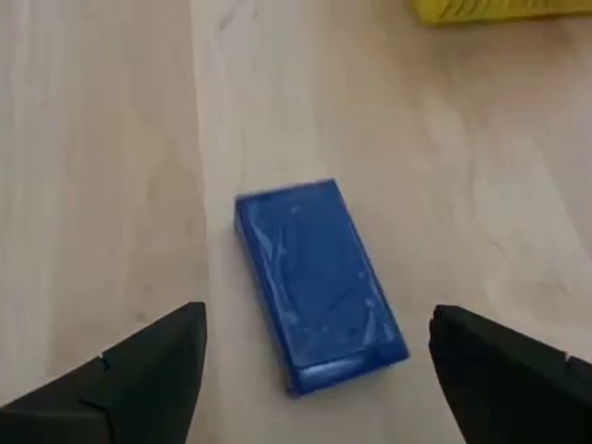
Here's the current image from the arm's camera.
**Question:** How far must I push the gripper forward so the fingertips line up with the blue block at pixel x=319, y=283?
A) 44 mm
B) 21 mm
**Answer:** B

**Question:** If I wanted my jaws lined up with the blue block at pixel x=319, y=283, how far would I slide sideways (millimetres)?
**Answer:** 3 mm right

